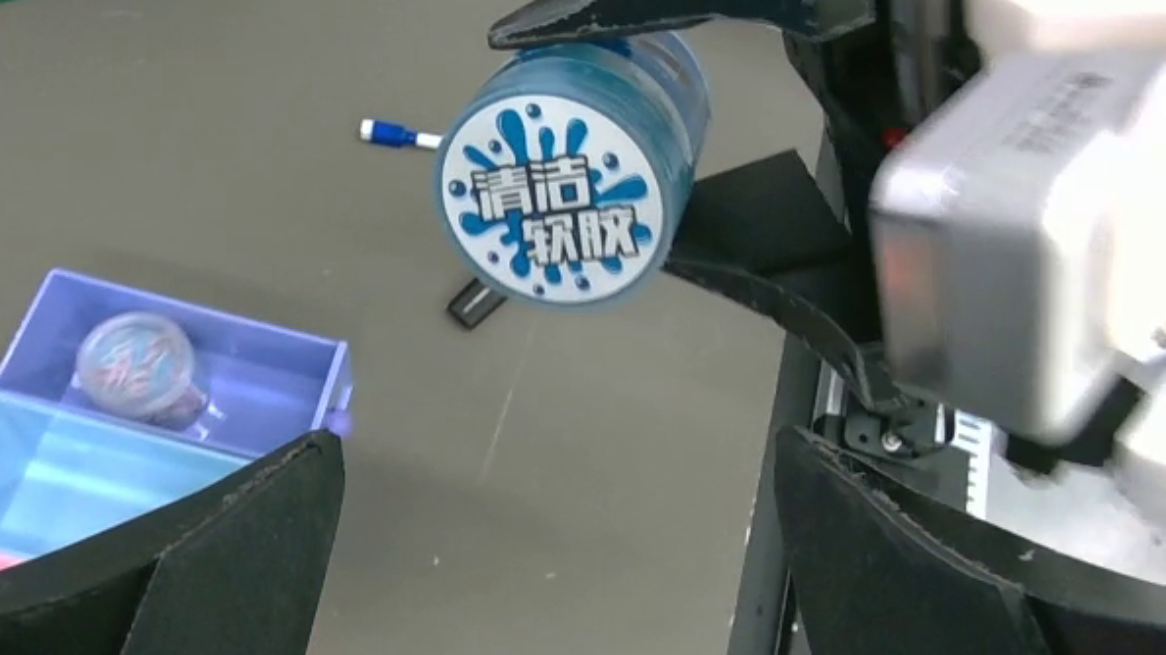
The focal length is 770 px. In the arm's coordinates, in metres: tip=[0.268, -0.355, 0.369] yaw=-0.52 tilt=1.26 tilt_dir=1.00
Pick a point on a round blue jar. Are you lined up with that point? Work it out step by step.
Round blue jar: at (567, 161)
Where the gripper would land if lowered straight down: (470, 589)
Gap right in the picture ≈ 0.005 m
Gap up in the picture ≈ 0.074 m
Picture right, in the arm's axes = (cos(yaw), sin(yaw)) = (cos(-0.52), sin(-0.52)) = (0.868, -0.497)
Picture up, in the arm's axes = (-sin(yaw), cos(yaw)) = (0.497, 0.868)
Move = gap right × picture right + gap up × picture up = 0.005 × (0.868, -0.497) + 0.074 × (0.497, 0.868) = (0.041, 0.062) m
Target = tip + move = (0.268, -0.355) + (0.041, 0.062) = (0.309, -0.293) m
Length of the move = √(0.041² + 0.062²) = 0.074 m
Lined up (within 0.02 m)? 0.074 ≥ 0.02, so no
